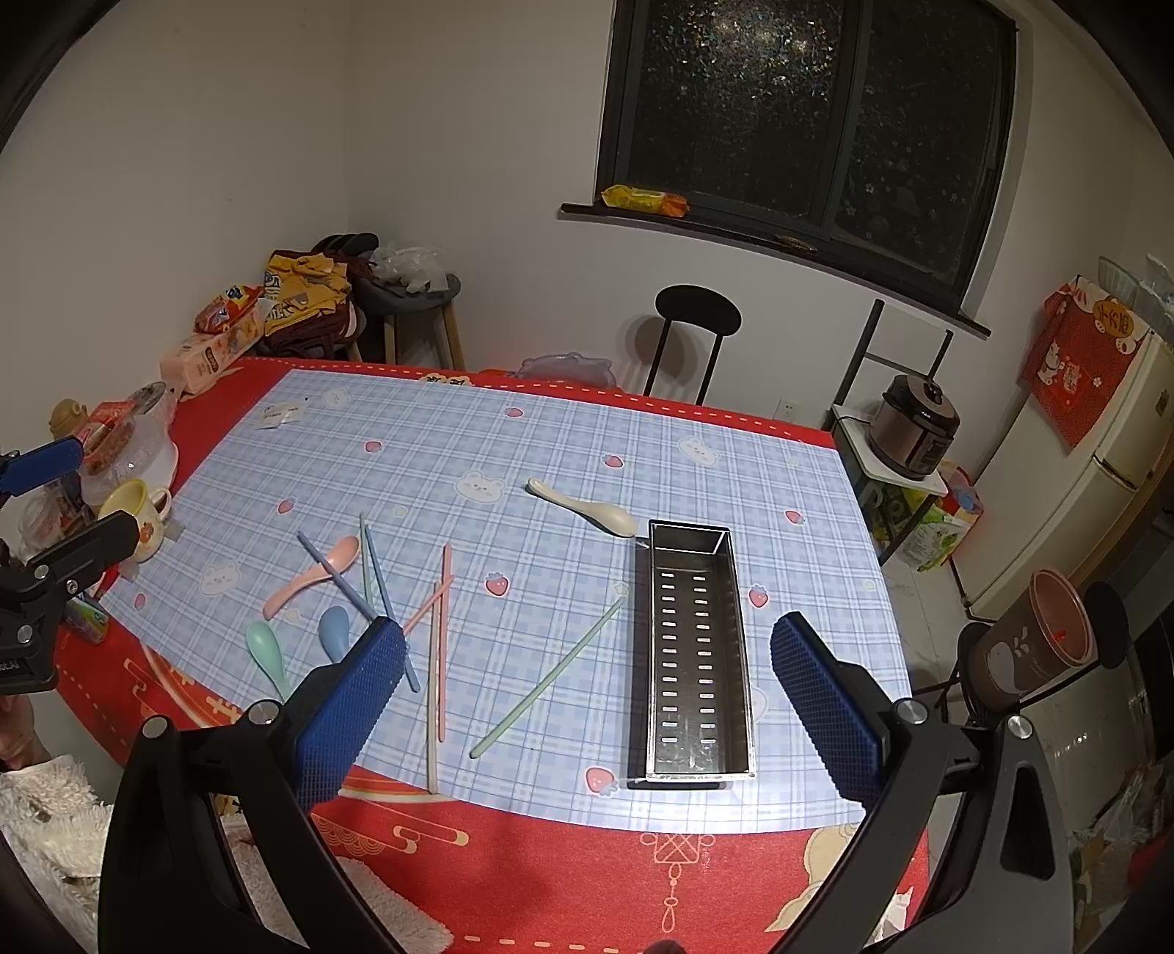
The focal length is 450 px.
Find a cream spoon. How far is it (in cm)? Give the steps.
Location: (587, 507)
Opposite edges: (532, 478), (636, 530)
Apparent size = sqrt((636 - 532)^2 + (530 - 478)^2) = 116 px
Physical size: about 14.7 cm
Depth = focal length * physical size / apparent size = 450 * 14.7 / 116 = 57.0 cm
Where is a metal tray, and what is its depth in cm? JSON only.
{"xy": [693, 654], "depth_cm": 43.0}
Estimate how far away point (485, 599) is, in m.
0.459
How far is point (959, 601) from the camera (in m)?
1.357
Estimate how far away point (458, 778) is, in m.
0.321
